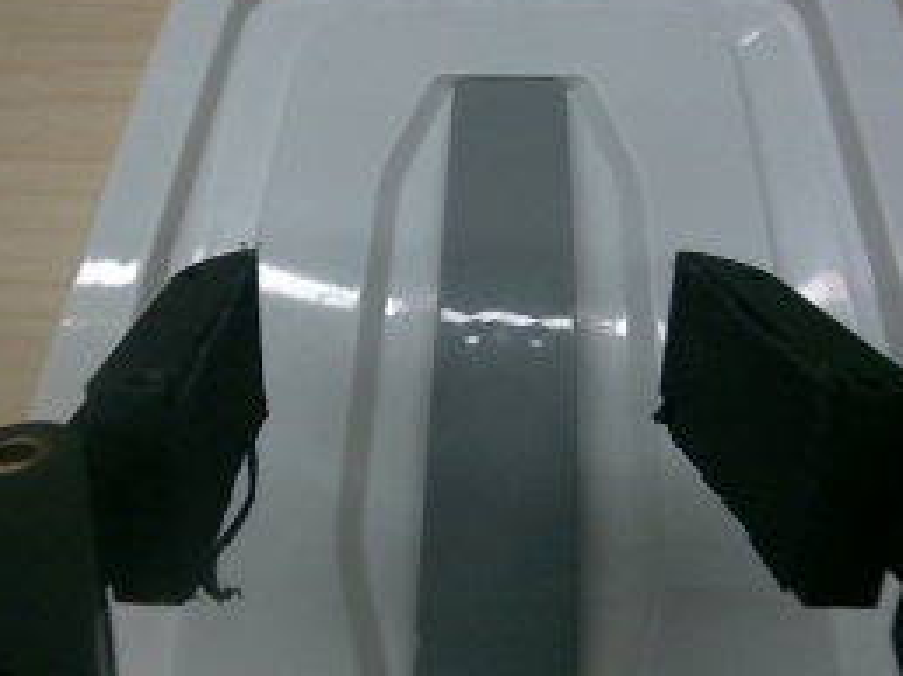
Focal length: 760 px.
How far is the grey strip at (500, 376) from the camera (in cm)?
14.1
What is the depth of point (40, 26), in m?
0.20
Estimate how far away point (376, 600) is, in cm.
13.0
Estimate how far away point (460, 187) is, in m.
0.16
